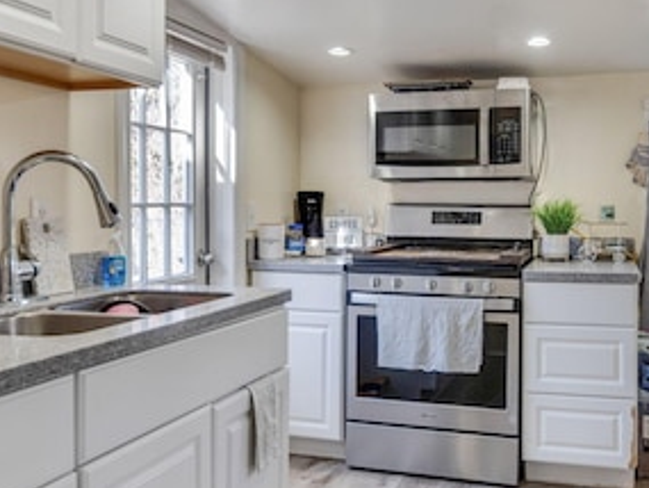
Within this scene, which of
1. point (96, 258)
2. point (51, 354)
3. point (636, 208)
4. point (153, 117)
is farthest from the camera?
point (636, 208)

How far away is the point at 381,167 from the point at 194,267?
1.05 metres

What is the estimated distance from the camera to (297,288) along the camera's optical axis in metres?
3.51

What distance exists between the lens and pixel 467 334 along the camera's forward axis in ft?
10.4

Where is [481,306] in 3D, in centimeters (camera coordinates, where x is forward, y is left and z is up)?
(316, -69, -27)

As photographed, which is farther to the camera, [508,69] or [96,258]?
[508,69]

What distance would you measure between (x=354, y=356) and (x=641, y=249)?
1543mm

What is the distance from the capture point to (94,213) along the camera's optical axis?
248 centimetres

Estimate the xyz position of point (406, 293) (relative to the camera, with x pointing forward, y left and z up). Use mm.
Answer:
(3290, -373, -223)

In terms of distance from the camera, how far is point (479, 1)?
2787 millimetres

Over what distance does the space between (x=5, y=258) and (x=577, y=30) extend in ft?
7.66

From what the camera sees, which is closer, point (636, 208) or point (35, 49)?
point (35, 49)

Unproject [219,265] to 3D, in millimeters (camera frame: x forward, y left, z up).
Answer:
(3419, 467, -104)

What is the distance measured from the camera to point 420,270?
328 centimetres

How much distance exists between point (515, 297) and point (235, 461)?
1647 mm

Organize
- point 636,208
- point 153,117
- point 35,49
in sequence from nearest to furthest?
1. point 35,49
2. point 153,117
3. point 636,208

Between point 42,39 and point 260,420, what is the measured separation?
1.09 m

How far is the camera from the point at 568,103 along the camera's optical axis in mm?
3727

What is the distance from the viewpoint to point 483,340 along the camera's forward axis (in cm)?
319

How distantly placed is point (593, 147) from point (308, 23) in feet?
5.16

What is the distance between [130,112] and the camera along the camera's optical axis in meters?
2.72

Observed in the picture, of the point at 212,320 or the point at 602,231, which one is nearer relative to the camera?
the point at 212,320

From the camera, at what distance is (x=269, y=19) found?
313 cm
